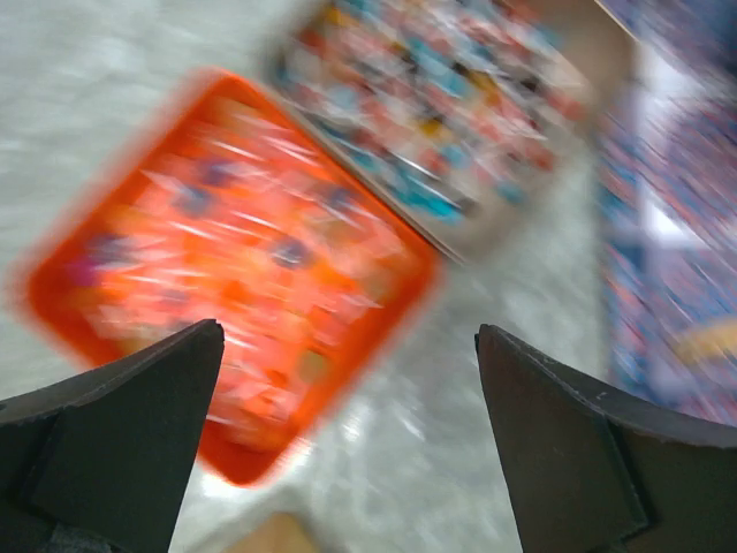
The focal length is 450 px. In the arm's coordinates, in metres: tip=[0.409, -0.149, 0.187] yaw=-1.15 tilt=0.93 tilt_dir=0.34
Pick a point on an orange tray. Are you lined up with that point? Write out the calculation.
Orange tray: pixel (60, 300)
Spot straight below the gripper: (334, 316)
Offset right in the image ≈ -0.171 m
Offset up in the image ≈ 0.010 m
Image right, in the arm's axes = (cos(yaw), sin(yaw)) = (cos(-1.15), sin(-1.15)) = (0.408, -0.913)
Image up, in the arm's axes = (-sin(yaw), cos(yaw)) = (0.913, 0.408)
Move = offset right × image right + offset up × image up = -0.171 × (0.408, -0.913) + 0.010 × (0.913, 0.408) = (-0.061, 0.160) m
Target = tip + move = (0.409, -0.149) + (-0.061, 0.160) = (0.348, 0.011) m
Length of the move = √((-0.061)² + 0.160²) = 0.171 m
Lined up (within 0.02 m)? 0.171 ≥ 0.02, so no
